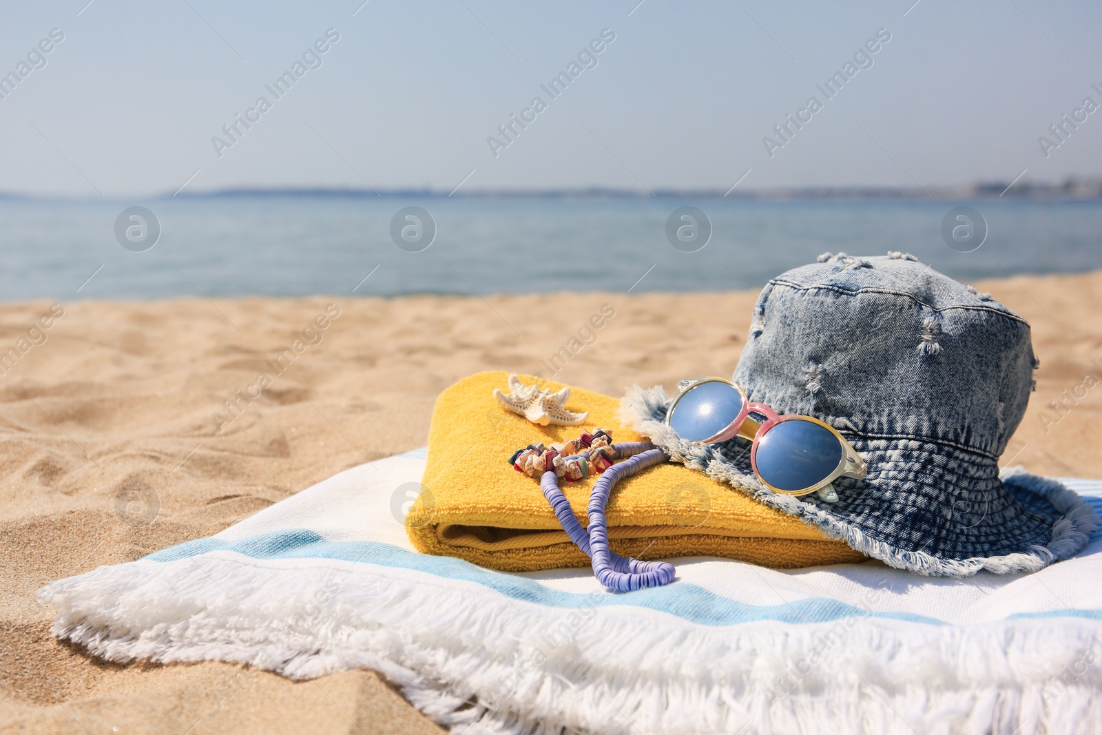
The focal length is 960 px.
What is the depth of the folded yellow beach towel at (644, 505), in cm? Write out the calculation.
Edges: (425, 462), (864, 557)
Physical span ≈ 29.0 cm
Span in the image = √((864 - 425)² + (557 - 462)²) = 449 px
Distance = focal length × physical span / span in the image = 960 × 29.0 / 449 = 62.0 cm
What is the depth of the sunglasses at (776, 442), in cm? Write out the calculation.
Edges: (676, 395), (864, 477)
Physical span ≈ 13.5 cm
Span in the image = √((864 - 676)² + (477 - 395)²) = 205 px
Distance = focal length × physical span / span in the image = 960 × 13.5 / 205 = 63.2 cm
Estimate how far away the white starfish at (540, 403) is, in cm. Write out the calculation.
Edges: (493, 391), (588, 413)
Physical span ≈ 7.6 cm
Span in the image = √((588 - 493)² + (413 - 391)²) = 98 px
Distance = focal length × physical span / span in the image = 960 × 7.6 / 98 = 74.4 cm
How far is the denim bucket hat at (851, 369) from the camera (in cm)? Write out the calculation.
Edges: (622, 404), (1095, 521)
Physical span ≈ 31.5 cm
Span in the image = √((1095 - 622)² + (521 - 404)²) = 487 px
Distance = focal length × physical span / span in the image = 960 × 31.5 / 487 = 62.1 cm
